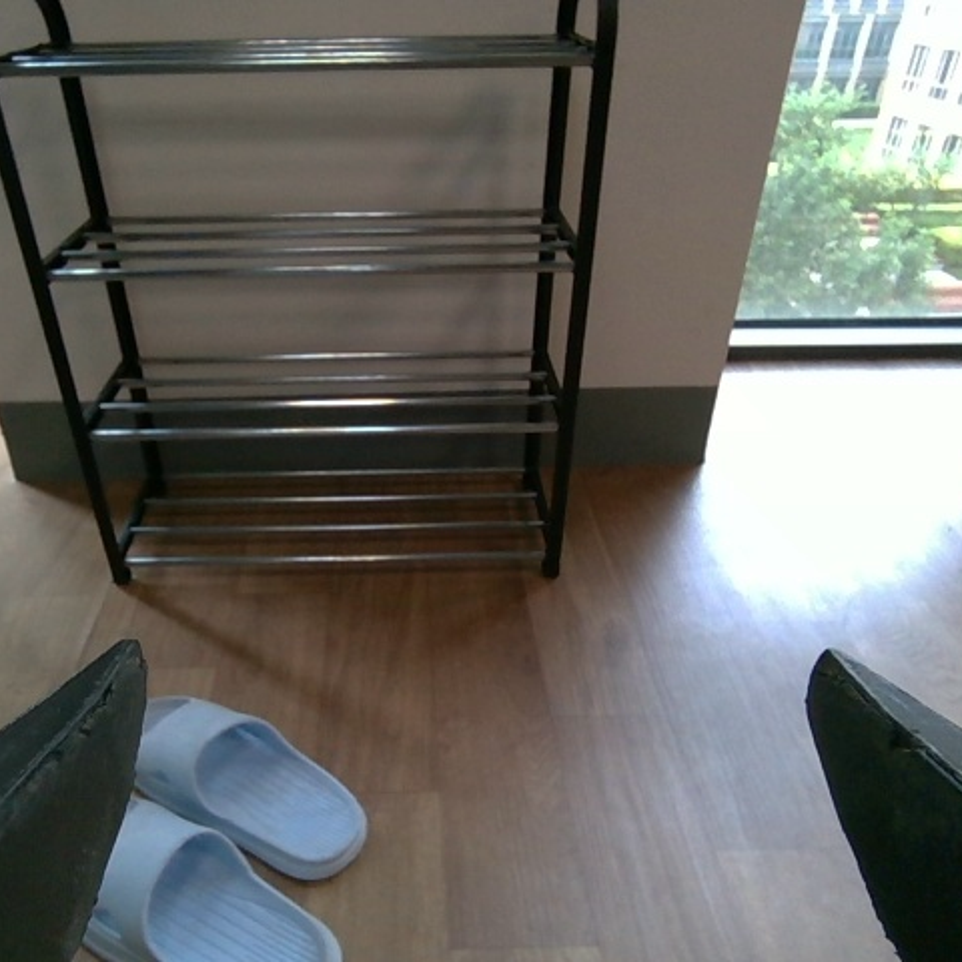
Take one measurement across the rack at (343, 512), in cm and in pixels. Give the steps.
True size ≈ 48.0 cm
Opposite edges: (33, 291), (590, 291)
Size in the image = 590 − 33 = 557 px
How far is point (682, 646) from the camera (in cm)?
80.3
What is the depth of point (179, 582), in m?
0.887
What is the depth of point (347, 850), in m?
0.608
